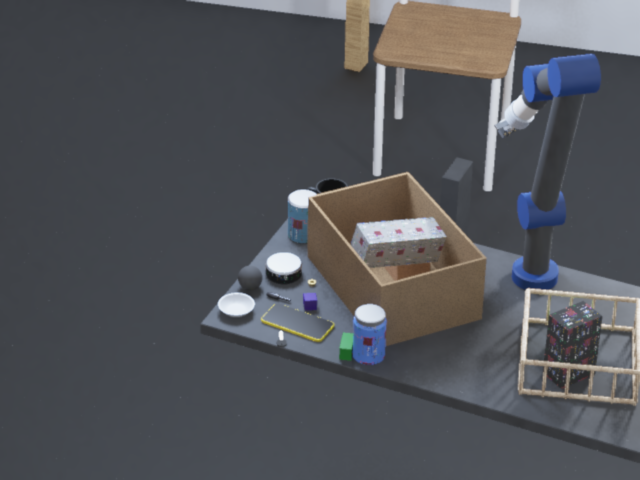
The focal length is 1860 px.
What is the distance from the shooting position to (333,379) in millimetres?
5407

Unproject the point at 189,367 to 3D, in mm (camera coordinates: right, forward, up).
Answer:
(-382, 5442, -374)

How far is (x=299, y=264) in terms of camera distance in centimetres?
430.4

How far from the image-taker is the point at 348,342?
13.362 feet

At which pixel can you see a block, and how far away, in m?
(346, 347), 4.058 m

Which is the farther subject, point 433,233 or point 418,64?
point 418,64

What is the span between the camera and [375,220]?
4.414 metres

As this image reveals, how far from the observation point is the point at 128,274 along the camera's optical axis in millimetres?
5814

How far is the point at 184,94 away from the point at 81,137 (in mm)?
455

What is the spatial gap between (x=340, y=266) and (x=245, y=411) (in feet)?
3.896

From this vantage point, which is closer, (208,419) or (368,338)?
(368,338)

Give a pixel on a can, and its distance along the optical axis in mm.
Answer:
(283,268), 4290 mm

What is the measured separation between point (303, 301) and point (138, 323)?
1479 mm

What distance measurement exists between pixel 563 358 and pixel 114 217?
2.447 m

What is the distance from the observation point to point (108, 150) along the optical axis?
640.3cm

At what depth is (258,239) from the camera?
5980 mm

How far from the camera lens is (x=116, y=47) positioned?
6993 mm

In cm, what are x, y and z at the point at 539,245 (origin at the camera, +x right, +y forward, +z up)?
(50.0, 423.5, -1.3)
